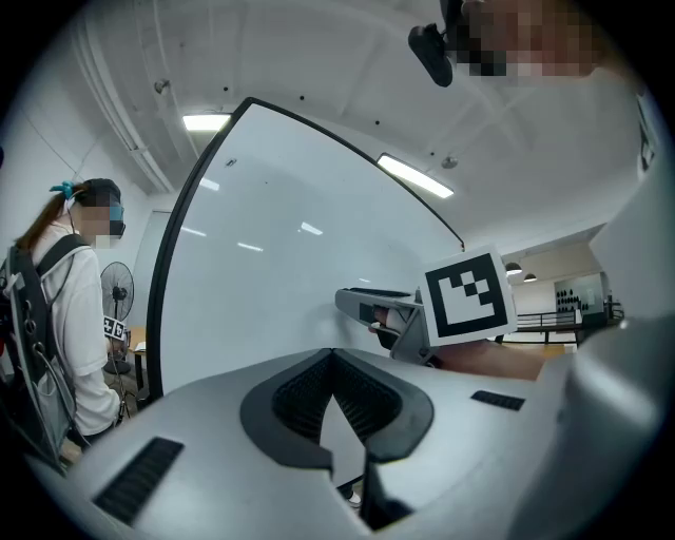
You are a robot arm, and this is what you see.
the point at (437, 326) depth value: 10cm
the point at (321, 326) depth (from camera): 25cm
further back: the point at (280, 142) or the point at (392, 190): the point at (392, 190)
front-most of the point at (394, 288), the point at (268, 329): the point at (268, 329)
measured depth of the point at (255, 141): 23cm
Euclidean the point at (392, 190)–the point at (321, 326): 43cm
